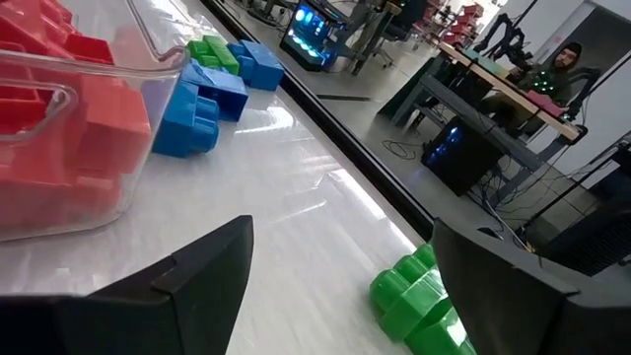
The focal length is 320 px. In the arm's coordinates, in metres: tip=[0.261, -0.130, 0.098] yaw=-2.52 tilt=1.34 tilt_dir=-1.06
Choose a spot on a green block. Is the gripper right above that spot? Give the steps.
Green block: at (218, 48)
Going straight down, the gripper lands: below the picture
Offset right in the picture ≈ -0.103 m
Offset up in the picture ≈ 0.295 m
Picture right, in the arm's axes = (cos(yaw), sin(yaw)) = (cos(-2.52), sin(-2.52)) = (-0.813, -0.582)
Picture up, in the arm's axes = (-sin(yaw), cos(yaw)) = (0.582, -0.813)
Move = offset right · picture right + offset up · picture up = -0.103 · (-0.813, -0.582) + 0.295 · (0.582, -0.813) = (0.255, -0.180) m
Target = tip + move = (0.261, -0.130) + (0.255, -0.180) = (0.516, -0.310) m
Length of the move = √(0.255² + (-0.180)²) = 0.312 m
Lined up (within 0.02 m)? 0.312 ≥ 0.02, so no
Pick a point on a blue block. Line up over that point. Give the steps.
Blue block: at (187, 134)
Going straight down, the gripper lands: below the picture
Offset right in the picture ≈ -0.082 m
Offset up in the picture ≈ 0.138 m
Picture right, in the arm's axes = (cos(yaw), sin(yaw)) = (cos(-2.52), sin(-2.52)) = (-0.813, -0.582)
Picture up, in the arm's axes = (-sin(yaw), cos(yaw)) = (0.582, -0.813)
Move = offset right · picture right + offset up · picture up = -0.082 · (-0.813, -0.582) + 0.138 · (0.582, -0.813) = (0.147, -0.064) m
Target = tip + move = (0.261, -0.130) + (0.147, -0.064) = (0.408, -0.194) m
Length of the move = √(0.147² + (-0.064)²) = 0.160 m
Already lined up (within 0.02 m)? 0.160 ≥ 0.02, so no
